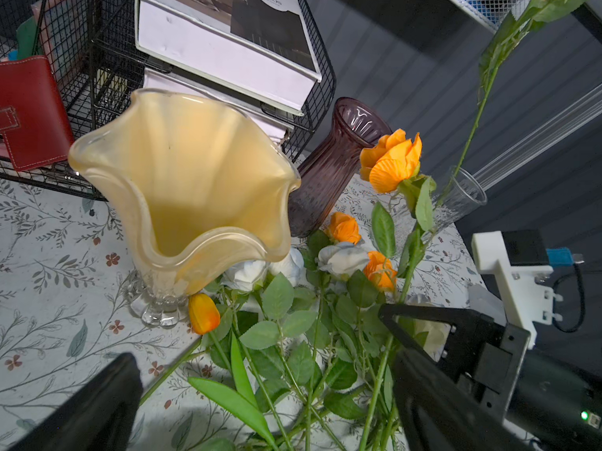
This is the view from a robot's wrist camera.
(1) After a vertical flip of this frame, where would the yellow vase at <197, 180> appear: right or left?
Solution: left
(2) If you edit the photo so the orange bud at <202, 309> and the dark purple vase at <328, 167> trade places, would the dark purple vase at <328, 167> then be on the right or left of the orange bud?
Solution: left
(3) If the camera had to face the orange bud squarely, which way would it rotate, left or right?
Solution: left
(4) Going left to right through the image, is the yellow vase at <197, 180> the first of the yellow vase at <197, 180> and the dark purple vase at <328, 167> you would count?
Solution: yes
(5) If a sonar at the camera pinged, whose echo would come back last, the dark purple vase at <328, 167> or the yellow vase at <197, 180>?
Solution: the dark purple vase
